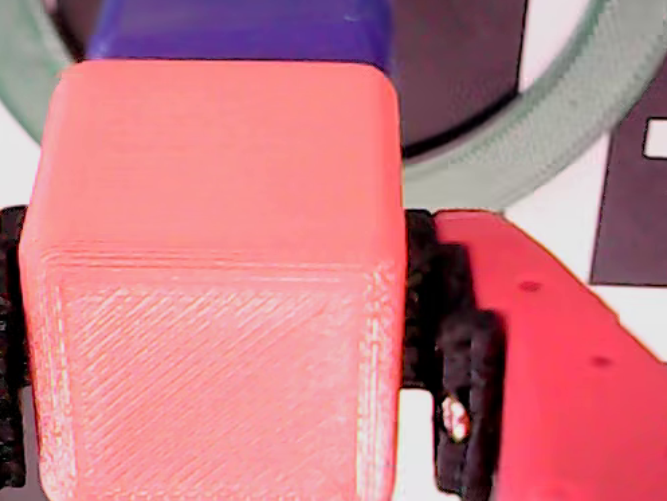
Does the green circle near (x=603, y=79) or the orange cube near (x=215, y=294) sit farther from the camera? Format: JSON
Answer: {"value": "green circle"}
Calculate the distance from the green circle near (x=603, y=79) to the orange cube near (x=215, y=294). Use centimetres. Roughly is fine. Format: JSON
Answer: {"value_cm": 14}
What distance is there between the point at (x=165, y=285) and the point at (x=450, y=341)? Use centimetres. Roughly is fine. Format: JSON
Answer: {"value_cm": 3}
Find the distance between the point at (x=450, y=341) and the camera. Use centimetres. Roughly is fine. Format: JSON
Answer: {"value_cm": 10}
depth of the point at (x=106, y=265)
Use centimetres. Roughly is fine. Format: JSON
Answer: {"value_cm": 10}
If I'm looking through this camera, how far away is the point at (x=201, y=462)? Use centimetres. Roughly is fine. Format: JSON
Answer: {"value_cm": 11}
